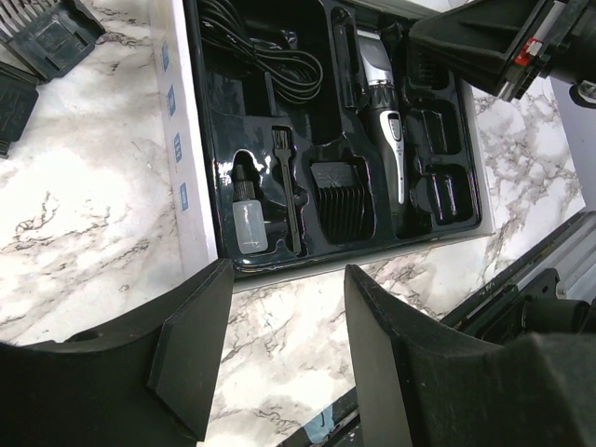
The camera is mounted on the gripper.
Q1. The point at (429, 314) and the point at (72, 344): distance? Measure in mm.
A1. 353 mm

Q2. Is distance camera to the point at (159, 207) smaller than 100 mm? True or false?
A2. false

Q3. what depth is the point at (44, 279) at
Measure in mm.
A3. 204 mm

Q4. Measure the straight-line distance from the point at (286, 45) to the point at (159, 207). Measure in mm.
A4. 160 mm

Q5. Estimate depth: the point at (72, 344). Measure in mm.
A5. 66 mm

